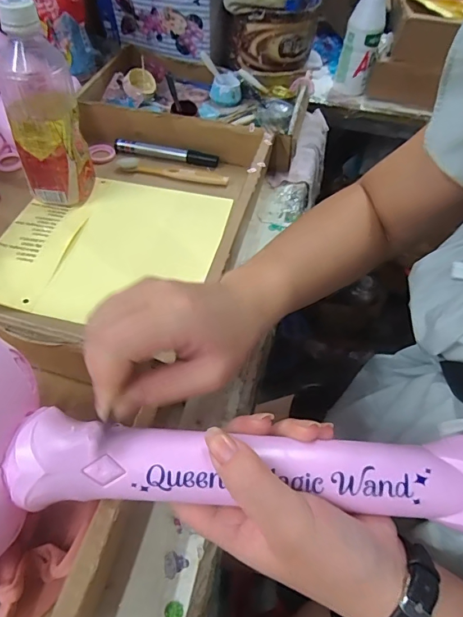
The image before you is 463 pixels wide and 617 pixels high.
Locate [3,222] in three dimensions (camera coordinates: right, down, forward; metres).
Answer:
(-0.248, -0.094, 0.427)

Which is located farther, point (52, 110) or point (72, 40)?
point (72, 40)

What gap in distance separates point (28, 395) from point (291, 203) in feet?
1.232

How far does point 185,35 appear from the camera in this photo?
59.7cm

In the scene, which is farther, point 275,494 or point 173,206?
point 173,206

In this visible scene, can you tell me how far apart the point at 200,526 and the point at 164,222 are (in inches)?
12.38

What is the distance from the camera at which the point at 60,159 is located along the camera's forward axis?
1.328ft

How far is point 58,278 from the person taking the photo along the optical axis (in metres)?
0.382

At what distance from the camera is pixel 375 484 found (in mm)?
215

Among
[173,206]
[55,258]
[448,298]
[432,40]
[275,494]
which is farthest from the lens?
[432,40]

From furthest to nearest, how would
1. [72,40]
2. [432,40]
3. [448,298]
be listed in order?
[432,40], [72,40], [448,298]

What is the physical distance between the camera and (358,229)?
340mm

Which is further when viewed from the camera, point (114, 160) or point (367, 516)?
point (114, 160)

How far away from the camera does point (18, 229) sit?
417 millimetres

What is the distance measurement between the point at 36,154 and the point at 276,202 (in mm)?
268

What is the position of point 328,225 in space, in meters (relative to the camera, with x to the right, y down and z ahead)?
(0.080, -0.069, 0.349)

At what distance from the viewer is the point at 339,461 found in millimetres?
221

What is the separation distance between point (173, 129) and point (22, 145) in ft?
0.626

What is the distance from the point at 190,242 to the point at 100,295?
108mm

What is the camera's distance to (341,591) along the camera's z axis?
19.1 cm

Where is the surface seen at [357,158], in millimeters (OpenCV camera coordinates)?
(268, -323, 908)

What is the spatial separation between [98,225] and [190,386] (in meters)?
0.272

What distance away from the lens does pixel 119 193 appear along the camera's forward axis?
1.555 feet
